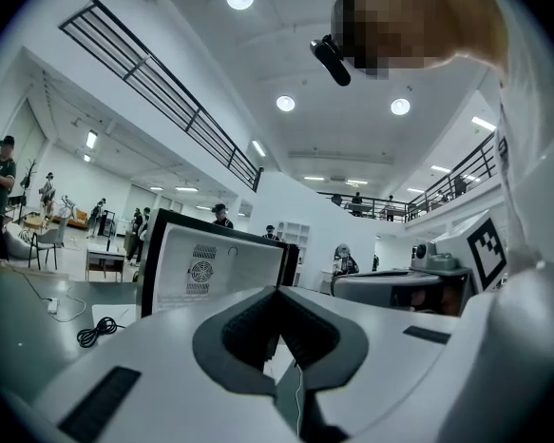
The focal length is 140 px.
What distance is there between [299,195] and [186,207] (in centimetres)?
422.2

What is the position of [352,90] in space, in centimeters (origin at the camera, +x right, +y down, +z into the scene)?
(191.9, -327.2, 257.3)

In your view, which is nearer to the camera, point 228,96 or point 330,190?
point 228,96

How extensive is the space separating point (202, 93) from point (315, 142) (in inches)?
153.85

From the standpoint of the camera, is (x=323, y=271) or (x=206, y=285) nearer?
(x=206, y=285)

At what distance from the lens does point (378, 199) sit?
4985 millimetres

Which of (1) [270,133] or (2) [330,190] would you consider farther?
(2) [330,190]

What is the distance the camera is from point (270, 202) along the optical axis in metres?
4.417

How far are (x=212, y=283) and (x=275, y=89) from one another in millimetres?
4542

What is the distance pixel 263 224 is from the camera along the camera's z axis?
13.920 ft

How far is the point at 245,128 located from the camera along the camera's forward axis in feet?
12.820

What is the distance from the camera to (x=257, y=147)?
187.22 inches

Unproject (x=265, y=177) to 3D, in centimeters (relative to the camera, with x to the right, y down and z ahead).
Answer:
(-38.9, -151.4, 474.7)

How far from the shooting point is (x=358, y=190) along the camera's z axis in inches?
226.58

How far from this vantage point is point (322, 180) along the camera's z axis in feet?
20.353

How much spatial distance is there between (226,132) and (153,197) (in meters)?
3.484

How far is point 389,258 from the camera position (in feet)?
14.810

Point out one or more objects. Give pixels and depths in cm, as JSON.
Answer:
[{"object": "fridge", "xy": [213, 266], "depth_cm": 52.2}]
